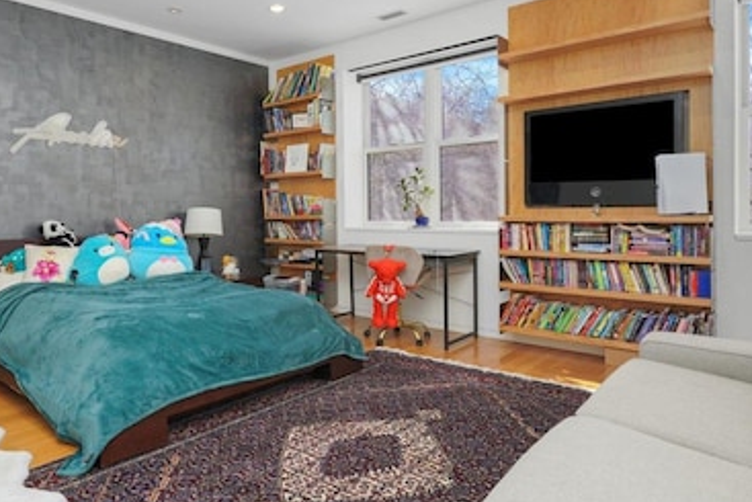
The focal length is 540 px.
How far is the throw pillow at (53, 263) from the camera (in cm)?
383.4
